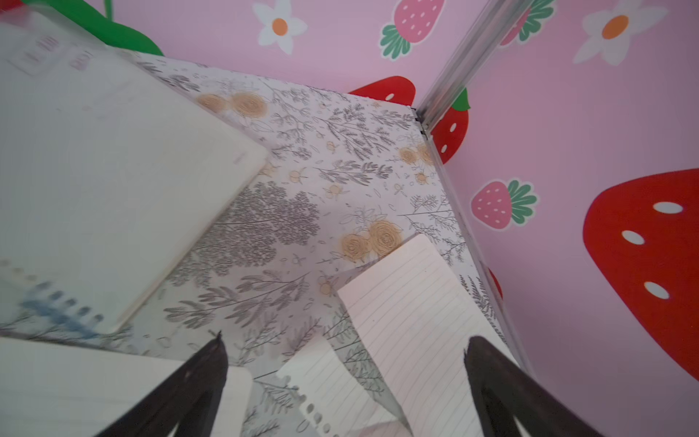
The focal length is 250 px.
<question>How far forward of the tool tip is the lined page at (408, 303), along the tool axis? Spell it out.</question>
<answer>Fourteen centimetres</answer>
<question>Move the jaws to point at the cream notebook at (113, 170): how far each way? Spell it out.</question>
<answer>Left nineteen centimetres, up three centimetres</answer>
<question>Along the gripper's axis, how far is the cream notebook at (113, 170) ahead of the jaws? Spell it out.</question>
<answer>Thirteen centimetres</answer>
